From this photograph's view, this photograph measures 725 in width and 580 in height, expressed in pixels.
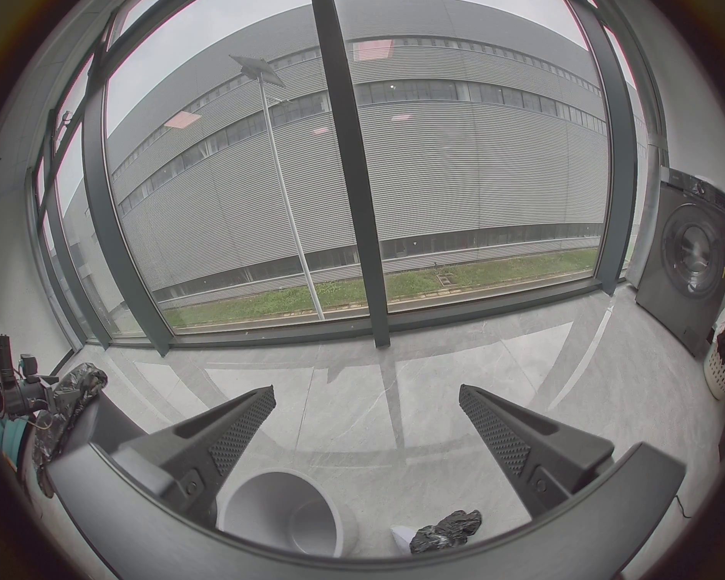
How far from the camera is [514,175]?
604mm

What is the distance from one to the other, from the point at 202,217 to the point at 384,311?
88.5cm

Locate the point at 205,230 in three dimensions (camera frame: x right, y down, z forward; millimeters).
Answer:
(-703, -266, 728)

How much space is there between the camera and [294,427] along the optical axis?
1.836 feet

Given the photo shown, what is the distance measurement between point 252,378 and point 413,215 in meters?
0.950

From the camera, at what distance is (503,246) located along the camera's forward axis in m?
0.761

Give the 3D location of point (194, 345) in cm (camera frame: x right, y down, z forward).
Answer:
(-104.4, 34.4, 98.1)

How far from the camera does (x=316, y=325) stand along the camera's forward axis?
96.3 centimetres

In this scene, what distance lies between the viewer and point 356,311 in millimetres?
948

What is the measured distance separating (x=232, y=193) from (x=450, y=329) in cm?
109.1

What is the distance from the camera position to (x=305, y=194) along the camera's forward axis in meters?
0.681

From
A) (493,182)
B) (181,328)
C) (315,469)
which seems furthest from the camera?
(181,328)

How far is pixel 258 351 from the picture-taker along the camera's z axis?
3.003 feet

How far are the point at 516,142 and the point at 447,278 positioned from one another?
0.644 metres

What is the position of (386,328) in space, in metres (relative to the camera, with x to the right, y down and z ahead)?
(0.097, 0.155, 0.800)

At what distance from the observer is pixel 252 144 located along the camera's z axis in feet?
1.869

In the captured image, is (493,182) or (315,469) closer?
(315,469)

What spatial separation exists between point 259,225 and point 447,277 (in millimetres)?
834

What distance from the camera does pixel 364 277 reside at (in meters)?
0.691

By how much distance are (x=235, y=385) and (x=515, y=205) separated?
55.99 inches

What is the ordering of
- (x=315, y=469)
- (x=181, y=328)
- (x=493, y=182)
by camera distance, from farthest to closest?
(x=181, y=328)
(x=493, y=182)
(x=315, y=469)

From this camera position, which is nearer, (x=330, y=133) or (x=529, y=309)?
(x=330, y=133)

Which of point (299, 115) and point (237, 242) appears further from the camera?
point (237, 242)
